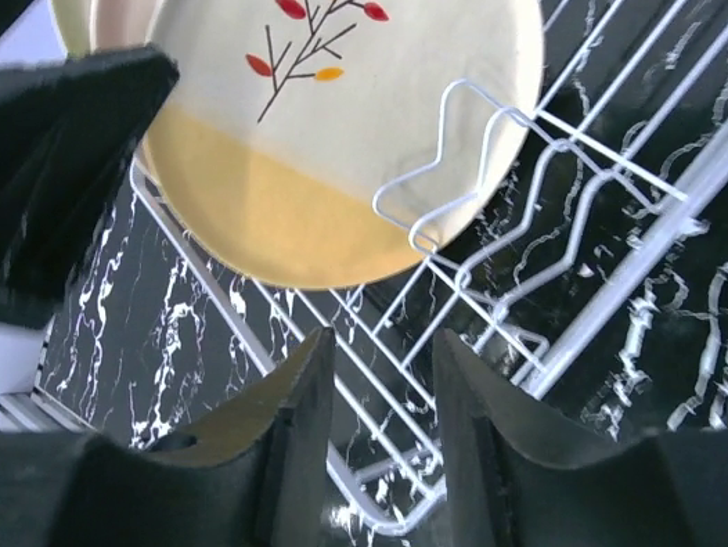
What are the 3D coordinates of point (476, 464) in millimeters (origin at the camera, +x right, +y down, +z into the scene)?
(18, 31, 87)

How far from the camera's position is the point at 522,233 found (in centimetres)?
32.5

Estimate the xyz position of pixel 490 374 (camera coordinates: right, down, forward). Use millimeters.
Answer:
(25, 20, 105)

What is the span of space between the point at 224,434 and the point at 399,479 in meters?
0.301

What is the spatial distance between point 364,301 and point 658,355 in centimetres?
19.2

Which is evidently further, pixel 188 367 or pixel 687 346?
pixel 188 367

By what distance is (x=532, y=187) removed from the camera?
325mm

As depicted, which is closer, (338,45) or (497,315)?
(338,45)

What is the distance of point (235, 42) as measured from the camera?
0.227 m

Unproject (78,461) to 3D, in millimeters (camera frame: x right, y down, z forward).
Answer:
(-19, 13, 37)

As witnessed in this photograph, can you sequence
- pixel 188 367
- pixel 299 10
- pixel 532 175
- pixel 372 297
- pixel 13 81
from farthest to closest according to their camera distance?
pixel 188 367
pixel 372 297
pixel 532 175
pixel 299 10
pixel 13 81

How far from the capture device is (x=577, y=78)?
31.6cm

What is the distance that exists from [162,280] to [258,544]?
0.508 meters

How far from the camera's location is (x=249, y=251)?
28.6cm

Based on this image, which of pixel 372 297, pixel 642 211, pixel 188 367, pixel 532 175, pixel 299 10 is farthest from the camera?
pixel 188 367

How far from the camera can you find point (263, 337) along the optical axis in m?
0.447

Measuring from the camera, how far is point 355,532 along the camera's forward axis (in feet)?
1.213

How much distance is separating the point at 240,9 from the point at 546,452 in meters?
0.215

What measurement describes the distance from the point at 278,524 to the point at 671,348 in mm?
252

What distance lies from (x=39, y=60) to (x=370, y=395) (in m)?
0.615

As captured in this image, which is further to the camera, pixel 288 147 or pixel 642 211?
pixel 642 211

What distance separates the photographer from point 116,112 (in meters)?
0.154

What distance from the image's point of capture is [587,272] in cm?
29.9
